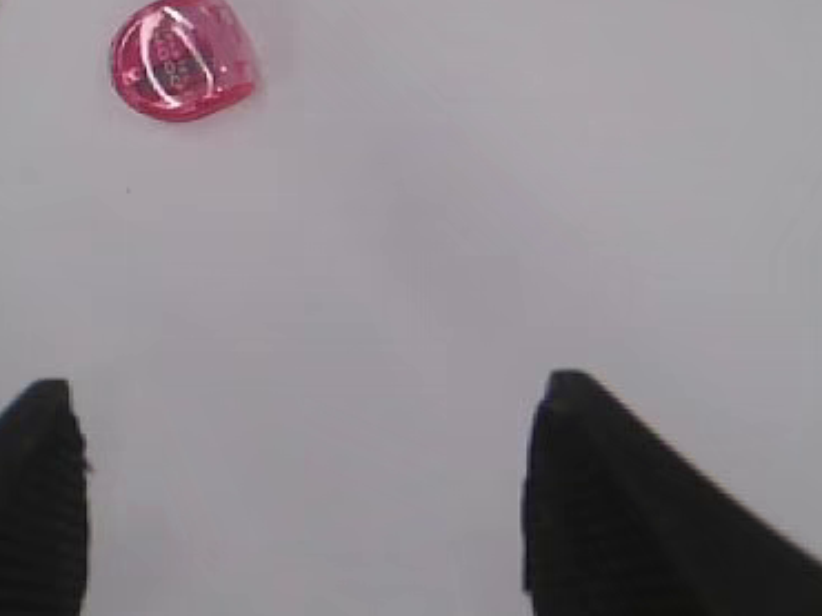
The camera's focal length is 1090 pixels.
Question: Estimate depth: the pink pencil sharpener at column 183, row 54.
Answer: Its depth is about 12.8 inches.

Question: Could you tell me how far to the left or right the pink pencil sharpener at column 183, row 54 is from the fingers?
Answer: That's 1.2 inches to the left.

